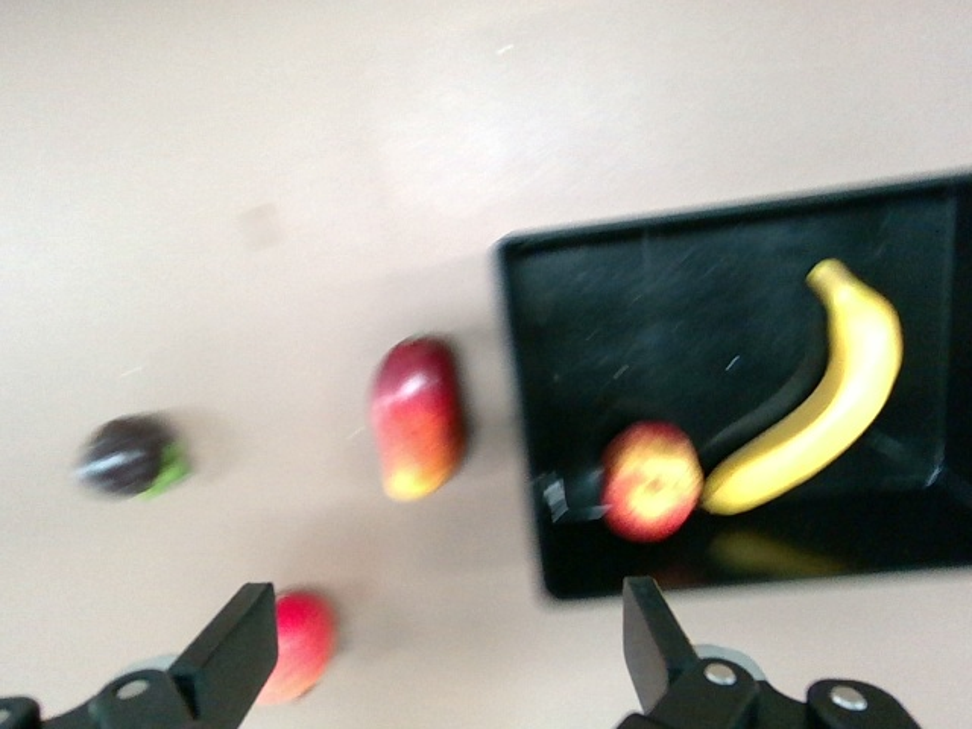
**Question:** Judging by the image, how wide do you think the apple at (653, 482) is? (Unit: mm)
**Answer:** Approx. 70 mm.

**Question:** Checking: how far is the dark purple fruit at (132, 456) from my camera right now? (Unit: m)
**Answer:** Approx. 0.437 m.

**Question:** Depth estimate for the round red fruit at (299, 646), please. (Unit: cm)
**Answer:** Approx. 46.1 cm.

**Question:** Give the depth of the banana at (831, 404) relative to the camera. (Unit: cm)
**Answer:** Approx. 40.2 cm.

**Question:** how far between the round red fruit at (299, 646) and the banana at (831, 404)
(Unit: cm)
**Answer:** Approx. 43.5 cm.

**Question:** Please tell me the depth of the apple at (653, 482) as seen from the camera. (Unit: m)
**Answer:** Approx. 0.403 m.

